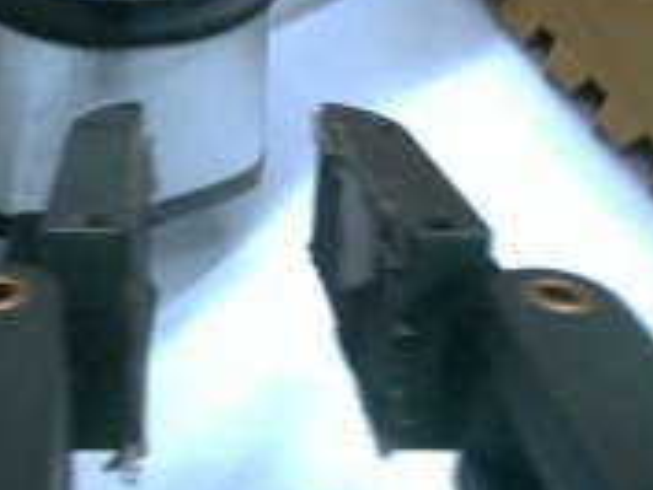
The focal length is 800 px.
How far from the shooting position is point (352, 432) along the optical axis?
5.50 inches

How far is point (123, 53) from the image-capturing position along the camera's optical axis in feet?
0.318

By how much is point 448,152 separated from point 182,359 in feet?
0.251

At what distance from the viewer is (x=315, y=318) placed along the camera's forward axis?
0.487ft

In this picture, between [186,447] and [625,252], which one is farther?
[625,252]

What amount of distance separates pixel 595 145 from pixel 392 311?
0.123m

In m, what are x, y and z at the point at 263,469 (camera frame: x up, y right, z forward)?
(-0.036, -0.011, 0.132)

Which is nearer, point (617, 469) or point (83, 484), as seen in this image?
point (617, 469)

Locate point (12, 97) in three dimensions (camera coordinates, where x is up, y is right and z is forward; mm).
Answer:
(20, -43, 104)

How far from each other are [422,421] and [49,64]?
6.0 cm

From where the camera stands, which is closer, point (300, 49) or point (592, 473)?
point (592, 473)

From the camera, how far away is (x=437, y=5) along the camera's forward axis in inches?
8.01

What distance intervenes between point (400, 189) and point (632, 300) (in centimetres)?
9.9

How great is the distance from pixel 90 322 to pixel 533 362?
0.040 metres

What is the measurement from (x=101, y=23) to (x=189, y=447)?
0.069 metres

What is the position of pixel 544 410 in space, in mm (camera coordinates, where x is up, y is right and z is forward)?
(-13, 17, 68)

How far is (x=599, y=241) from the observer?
17.8 centimetres

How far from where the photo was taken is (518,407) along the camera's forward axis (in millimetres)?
73

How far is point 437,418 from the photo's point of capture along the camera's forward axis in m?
0.090

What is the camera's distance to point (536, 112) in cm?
19.3

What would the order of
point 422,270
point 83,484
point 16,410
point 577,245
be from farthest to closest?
point 577,245, point 83,484, point 422,270, point 16,410

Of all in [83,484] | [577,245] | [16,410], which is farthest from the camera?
[577,245]

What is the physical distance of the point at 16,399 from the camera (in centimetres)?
5.9
